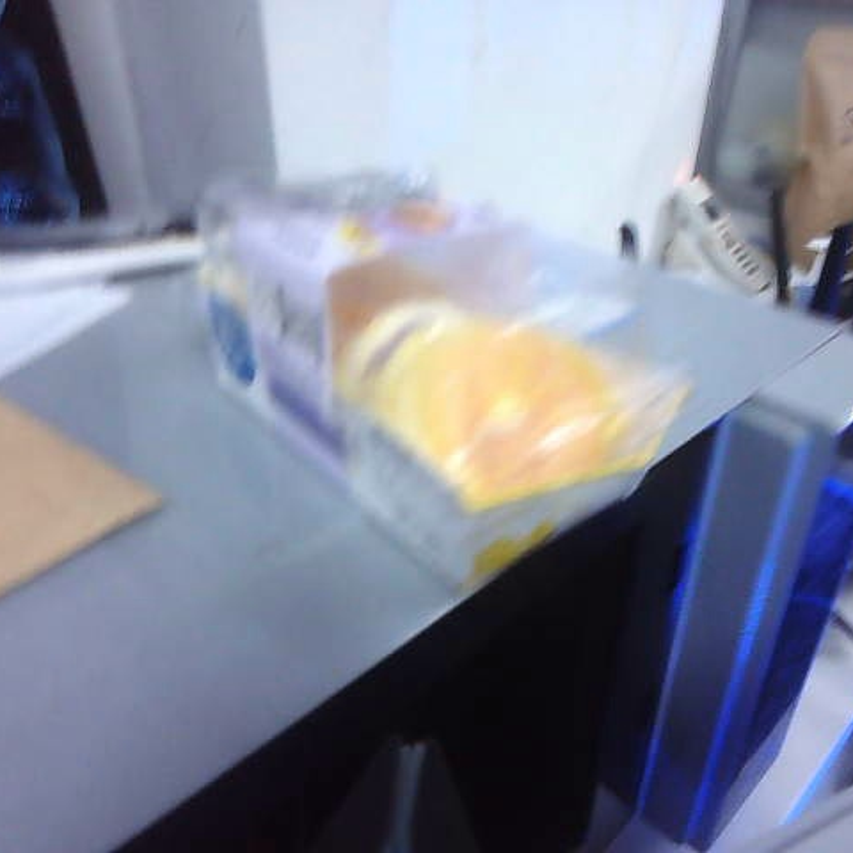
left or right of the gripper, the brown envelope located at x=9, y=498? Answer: left
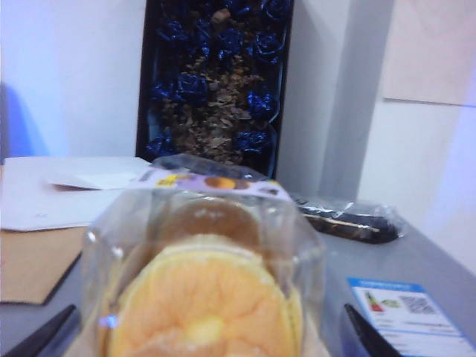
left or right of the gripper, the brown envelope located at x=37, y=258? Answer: left
